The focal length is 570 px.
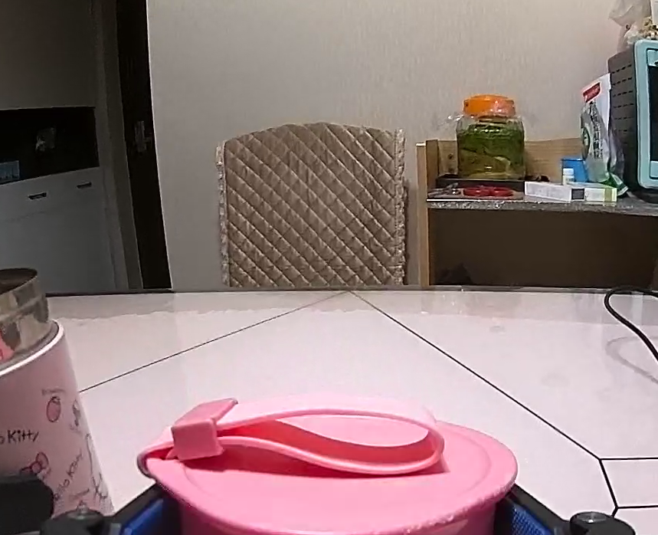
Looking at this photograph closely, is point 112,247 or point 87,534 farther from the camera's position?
point 112,247

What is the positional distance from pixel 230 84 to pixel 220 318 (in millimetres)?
1006

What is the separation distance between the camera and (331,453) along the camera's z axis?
0.404 feet

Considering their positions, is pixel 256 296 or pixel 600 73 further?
pixel 600 73

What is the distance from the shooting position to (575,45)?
116.0 cm

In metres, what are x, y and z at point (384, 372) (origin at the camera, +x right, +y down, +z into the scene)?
(0.039, 0.074, 0.396)

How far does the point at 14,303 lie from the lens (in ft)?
0.52

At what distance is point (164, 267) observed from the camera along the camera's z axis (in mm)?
3231

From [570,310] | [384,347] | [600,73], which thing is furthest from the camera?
[600,73]

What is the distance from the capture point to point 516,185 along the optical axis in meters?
1.06

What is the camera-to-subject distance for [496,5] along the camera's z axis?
1.19 metres

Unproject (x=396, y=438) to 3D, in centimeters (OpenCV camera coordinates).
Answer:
(1.5, 3.8, 12.4)

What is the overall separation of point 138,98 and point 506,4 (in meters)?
2.40

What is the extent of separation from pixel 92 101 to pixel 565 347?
3.12m

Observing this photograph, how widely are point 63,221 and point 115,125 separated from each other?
68.8 cm

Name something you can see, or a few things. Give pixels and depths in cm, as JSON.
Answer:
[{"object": "pink cap", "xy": [334, 519], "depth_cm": 9.9}, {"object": "pale table", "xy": [410, 342], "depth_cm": 44.9}]

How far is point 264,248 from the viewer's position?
50.06 inches

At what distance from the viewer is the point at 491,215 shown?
1187 millimetres
